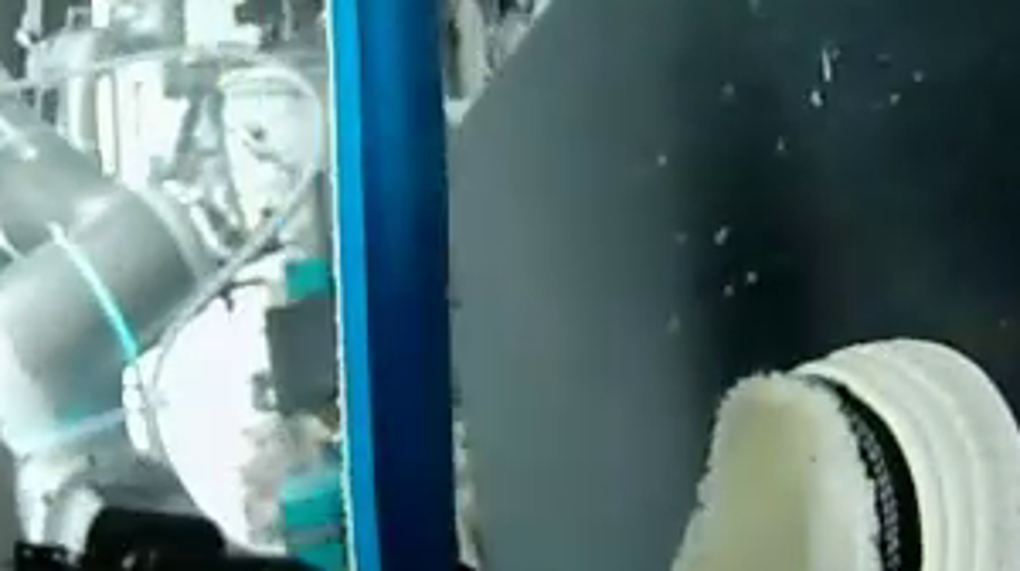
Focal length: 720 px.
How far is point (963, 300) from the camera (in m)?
0.129
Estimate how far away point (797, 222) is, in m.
0.187
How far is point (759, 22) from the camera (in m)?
0.183
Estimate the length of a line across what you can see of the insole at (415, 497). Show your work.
Physical size ≈ 1.2 cm
Edge pixels: (346, 501), (455, 496)
Apparent size = √((455 − 346)² + (501 − 496)²) = 109 px
